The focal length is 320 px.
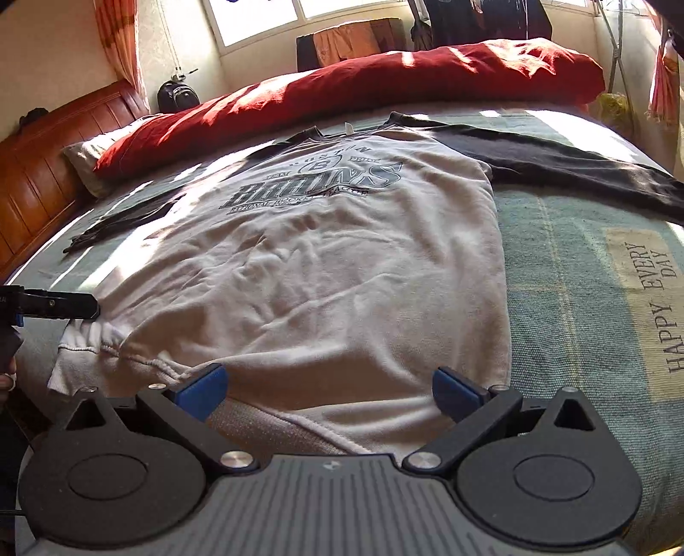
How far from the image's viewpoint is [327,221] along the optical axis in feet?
0.91

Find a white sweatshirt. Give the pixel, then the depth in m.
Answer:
[325,273], 0.230 m

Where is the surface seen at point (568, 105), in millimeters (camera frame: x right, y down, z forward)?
(596, -475, 525)

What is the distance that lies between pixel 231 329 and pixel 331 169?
24.9 cm

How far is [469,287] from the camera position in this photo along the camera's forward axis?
0.18 meters

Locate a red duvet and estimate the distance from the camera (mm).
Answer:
[385, 81], 642 mm

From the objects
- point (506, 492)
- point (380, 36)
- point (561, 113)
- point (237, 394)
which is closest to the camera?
point (506, 492)

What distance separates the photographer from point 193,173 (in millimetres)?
710

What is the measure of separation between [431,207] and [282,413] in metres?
0.20

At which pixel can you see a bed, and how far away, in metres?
(568, 273), 0.175 metres

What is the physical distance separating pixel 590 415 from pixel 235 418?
15.7 centimetres

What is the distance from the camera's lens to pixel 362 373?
0.16 metres

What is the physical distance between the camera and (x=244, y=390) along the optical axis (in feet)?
0.54

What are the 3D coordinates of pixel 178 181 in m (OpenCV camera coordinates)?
(-0.385, -0.284, 0.698)

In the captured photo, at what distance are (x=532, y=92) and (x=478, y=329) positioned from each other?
0.76 metres

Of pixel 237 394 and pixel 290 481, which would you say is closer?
pixel 290 481

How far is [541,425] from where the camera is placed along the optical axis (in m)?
0.06

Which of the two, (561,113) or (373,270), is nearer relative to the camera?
(373,270)

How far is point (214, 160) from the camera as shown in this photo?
74.9cm

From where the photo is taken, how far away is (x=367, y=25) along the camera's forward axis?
4.401 feet
